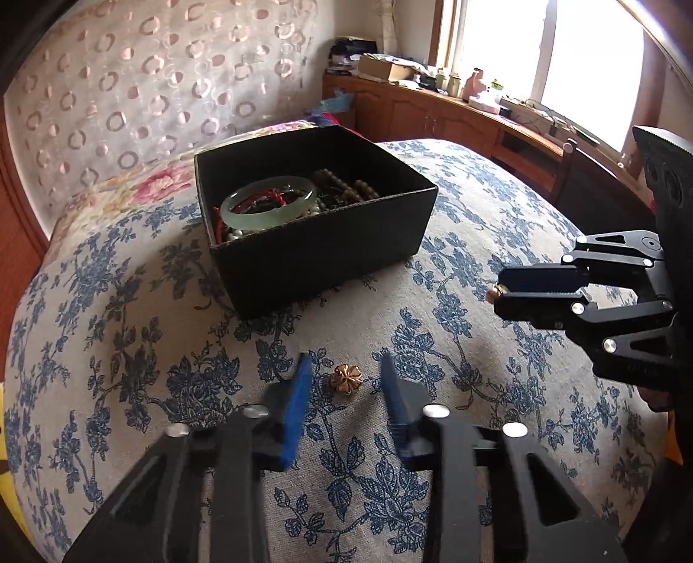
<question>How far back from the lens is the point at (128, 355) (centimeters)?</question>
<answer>It's 12 centimeters away.</answer>
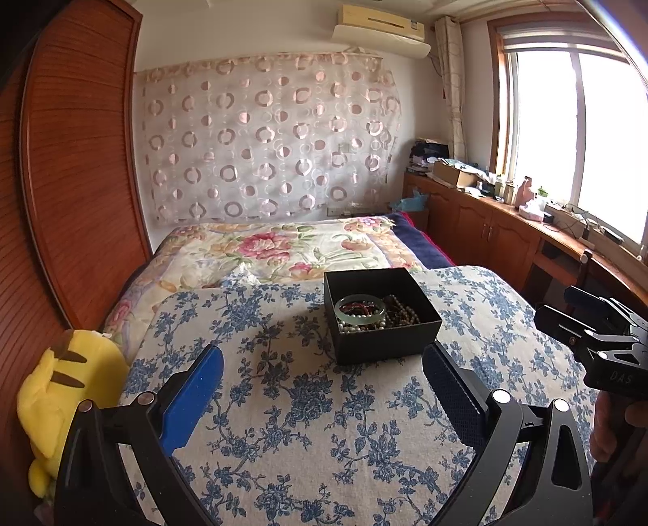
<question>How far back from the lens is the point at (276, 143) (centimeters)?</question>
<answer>It's 182 centimeters away.</answer>
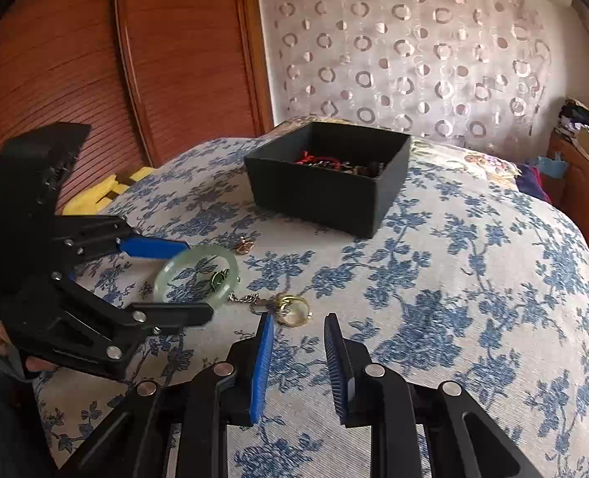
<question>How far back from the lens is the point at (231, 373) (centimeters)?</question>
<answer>It's 7 centimeters away.</answer>
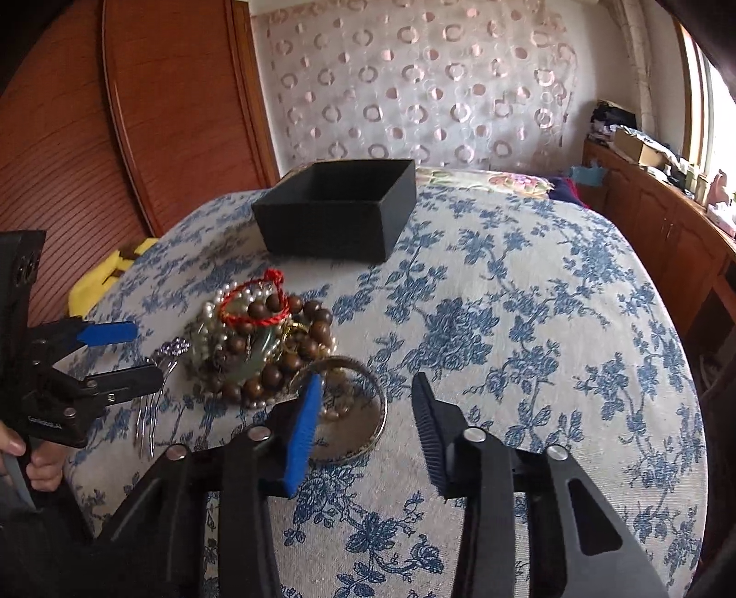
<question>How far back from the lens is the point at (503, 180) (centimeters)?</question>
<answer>It's 112 centimeters away.</answer>
